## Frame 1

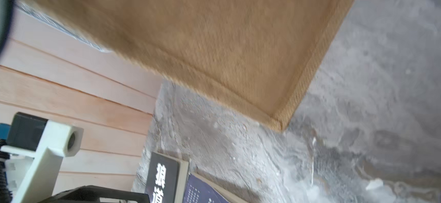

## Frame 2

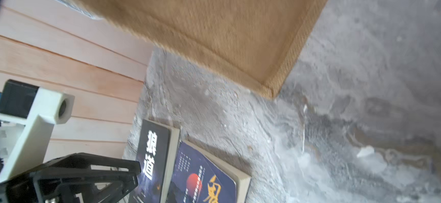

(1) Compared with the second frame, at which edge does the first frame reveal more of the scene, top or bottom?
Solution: top
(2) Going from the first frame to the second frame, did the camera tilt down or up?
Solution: down
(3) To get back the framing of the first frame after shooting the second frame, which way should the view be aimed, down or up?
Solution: up
